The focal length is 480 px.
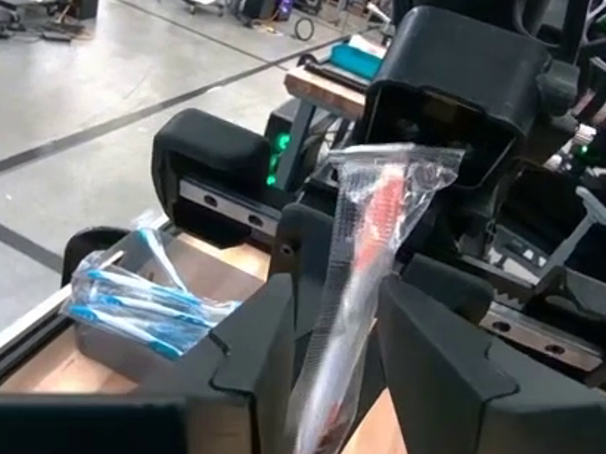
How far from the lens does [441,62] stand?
143mm

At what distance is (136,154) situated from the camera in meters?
2.660

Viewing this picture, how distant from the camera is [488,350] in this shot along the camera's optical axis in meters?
0.071

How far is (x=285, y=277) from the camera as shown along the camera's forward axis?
0.106 metres

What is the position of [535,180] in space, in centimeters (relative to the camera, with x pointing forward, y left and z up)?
(191.7, -93.1, 18.6)

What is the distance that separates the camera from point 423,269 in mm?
158

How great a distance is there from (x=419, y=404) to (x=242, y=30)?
606.7 cm

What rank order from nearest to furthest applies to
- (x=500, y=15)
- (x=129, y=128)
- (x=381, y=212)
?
(x=381, y=212), (x=500, y=15), (x=129, y=128)

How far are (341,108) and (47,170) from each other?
1469 mm

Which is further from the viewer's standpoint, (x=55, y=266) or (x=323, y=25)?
(x=323, y=25)

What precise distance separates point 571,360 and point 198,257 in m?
0.428

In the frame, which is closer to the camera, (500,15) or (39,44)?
(500,15)

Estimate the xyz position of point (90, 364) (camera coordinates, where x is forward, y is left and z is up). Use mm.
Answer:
(473, 213, -138)

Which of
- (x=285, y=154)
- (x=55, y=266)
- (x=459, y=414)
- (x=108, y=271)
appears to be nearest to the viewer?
(x=459, y=414)

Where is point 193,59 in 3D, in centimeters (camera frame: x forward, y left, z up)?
(439.4, 101.5, 155.3)

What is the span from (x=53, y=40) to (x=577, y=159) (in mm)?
3750

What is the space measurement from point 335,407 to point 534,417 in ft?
0.241

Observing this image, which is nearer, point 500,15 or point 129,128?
point 500,15

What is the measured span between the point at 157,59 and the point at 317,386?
14.621ft

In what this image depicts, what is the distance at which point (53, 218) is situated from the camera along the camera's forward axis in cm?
196.9

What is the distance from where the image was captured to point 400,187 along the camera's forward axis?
0.348 ft

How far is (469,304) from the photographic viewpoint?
0.514ft

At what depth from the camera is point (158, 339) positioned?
0.456 meters
